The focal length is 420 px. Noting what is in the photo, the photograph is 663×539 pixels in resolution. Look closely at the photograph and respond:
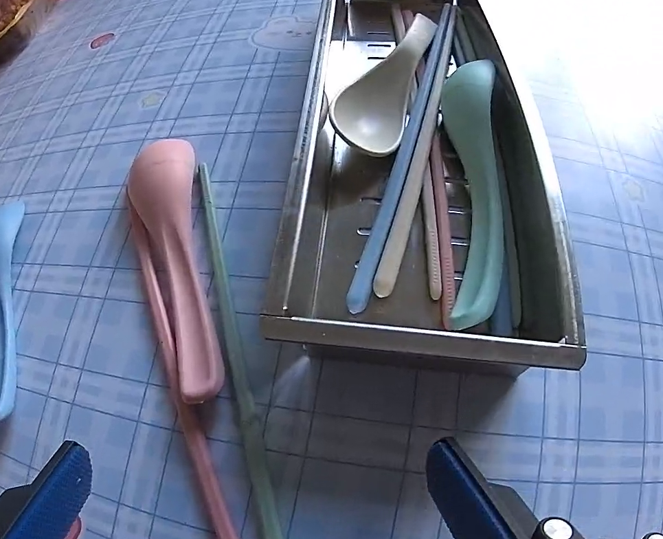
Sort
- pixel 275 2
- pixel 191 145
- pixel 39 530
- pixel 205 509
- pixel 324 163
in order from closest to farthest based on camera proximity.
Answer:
1. pixel 39 530
2. pixel 205 509
3. pixel 324 163
4. pixel 191 145
5. pixel 275 2

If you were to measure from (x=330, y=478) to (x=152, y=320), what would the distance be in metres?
0.097

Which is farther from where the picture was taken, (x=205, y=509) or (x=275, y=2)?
(x=275, y=2)

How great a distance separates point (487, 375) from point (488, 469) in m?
0.034

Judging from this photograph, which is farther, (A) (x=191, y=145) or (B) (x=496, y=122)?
(A) (x=191, y=145)

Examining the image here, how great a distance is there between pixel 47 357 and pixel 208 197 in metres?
0.108

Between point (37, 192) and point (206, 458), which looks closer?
point (206, 458)

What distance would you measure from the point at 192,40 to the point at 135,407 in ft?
0.853

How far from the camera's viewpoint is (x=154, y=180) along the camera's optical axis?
6.94 inches

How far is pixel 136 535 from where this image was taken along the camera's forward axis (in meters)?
0.122

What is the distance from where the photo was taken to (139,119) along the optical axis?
9.09 inches

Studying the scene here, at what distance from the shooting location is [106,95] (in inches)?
9.93

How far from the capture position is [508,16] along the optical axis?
0.858 ft

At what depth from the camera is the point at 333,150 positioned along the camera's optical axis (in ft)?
0.632

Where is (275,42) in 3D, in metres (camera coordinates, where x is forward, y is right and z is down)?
(0.256, -0.031, -0.155)

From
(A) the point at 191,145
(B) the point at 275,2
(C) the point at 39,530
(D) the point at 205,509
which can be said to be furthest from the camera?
(B) the point at 275,2

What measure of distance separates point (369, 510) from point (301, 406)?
44 millimetres

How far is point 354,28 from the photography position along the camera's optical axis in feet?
0.837

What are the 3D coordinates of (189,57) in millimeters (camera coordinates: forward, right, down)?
(259, -92, -153)

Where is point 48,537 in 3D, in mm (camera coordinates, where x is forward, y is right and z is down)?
(62, -59, 57)

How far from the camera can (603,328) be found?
14.9cm

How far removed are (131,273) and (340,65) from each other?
0.151m

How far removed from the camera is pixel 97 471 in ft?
0.442
